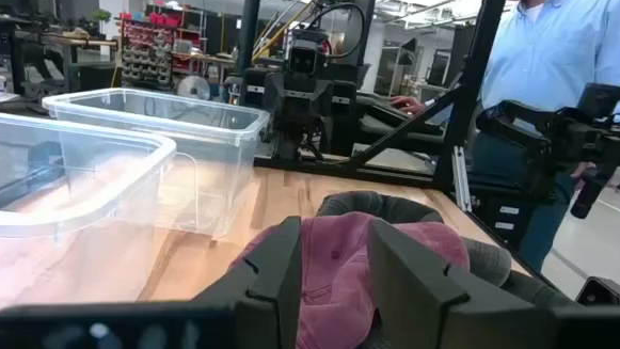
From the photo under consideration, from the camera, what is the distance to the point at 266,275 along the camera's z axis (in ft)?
0.225

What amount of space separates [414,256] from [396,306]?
1.4 centimetres

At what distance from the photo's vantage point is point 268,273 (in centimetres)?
6.9

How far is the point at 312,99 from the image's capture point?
1.794 feet

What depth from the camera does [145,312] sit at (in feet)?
0.117

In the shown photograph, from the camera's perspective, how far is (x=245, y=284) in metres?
0.065

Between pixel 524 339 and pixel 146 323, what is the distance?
0.145 feet

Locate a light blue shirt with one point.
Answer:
[561,52]

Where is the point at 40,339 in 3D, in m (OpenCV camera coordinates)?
(-0.029, 0.018, 0.036)

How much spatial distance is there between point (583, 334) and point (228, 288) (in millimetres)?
52

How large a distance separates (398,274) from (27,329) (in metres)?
0.067

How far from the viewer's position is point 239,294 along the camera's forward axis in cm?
6.1

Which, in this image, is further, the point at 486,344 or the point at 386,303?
the point at 386,303

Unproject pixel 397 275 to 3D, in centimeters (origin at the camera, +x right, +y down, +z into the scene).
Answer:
(2.0, 2.4, 8.1)

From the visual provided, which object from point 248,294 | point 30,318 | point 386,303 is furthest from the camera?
point 386,303

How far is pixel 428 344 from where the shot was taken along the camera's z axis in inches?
2.65

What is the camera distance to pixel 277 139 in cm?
63.5

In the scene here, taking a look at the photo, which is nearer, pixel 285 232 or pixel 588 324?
pixel 588 324
